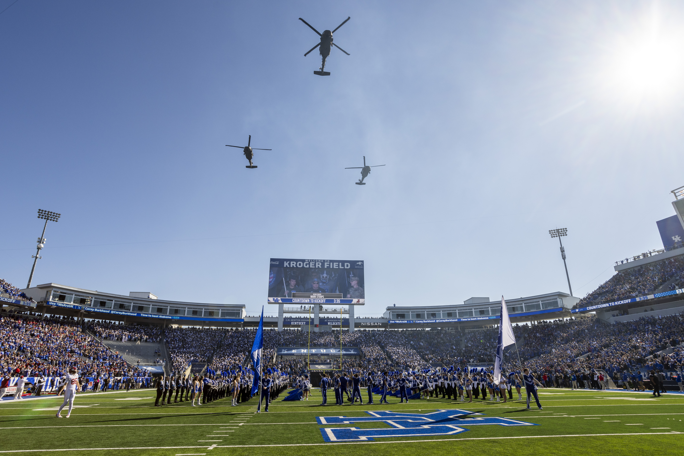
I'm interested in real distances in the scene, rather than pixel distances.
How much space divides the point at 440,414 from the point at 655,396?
1525 cm

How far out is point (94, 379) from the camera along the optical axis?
103ft

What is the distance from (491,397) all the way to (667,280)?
123 ft

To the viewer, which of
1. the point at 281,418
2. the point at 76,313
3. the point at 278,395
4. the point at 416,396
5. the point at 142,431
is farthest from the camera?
the point at 76,313

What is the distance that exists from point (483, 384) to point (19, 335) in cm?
4303

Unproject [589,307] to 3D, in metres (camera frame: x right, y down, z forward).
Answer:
(32.87, 10.58, 48.00)

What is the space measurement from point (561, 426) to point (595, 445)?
2.83 meters

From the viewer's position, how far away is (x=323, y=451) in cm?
700

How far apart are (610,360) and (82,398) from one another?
42708mm

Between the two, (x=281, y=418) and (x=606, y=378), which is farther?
(x=606, y=378)

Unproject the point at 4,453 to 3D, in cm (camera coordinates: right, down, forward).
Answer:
(-627, 419, 673)

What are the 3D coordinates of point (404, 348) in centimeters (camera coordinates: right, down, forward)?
(974, 1886, 5653)

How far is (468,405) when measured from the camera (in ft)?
56.5

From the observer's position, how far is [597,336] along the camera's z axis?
144 ft

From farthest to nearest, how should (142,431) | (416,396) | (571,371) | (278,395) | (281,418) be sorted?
1. (571,371)
2. (278,395)
3. (416,396)
4. (281,418)
5. (142,431)

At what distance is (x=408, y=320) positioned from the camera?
2482 inches

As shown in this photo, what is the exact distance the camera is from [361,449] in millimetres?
7160

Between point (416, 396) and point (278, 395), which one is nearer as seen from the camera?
point (416, 396)

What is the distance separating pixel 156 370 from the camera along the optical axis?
45500mm

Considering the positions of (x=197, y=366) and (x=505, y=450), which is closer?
(x=505, y=450)

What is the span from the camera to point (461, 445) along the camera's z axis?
24.7ft

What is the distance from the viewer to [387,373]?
103ft

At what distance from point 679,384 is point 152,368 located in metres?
51.8
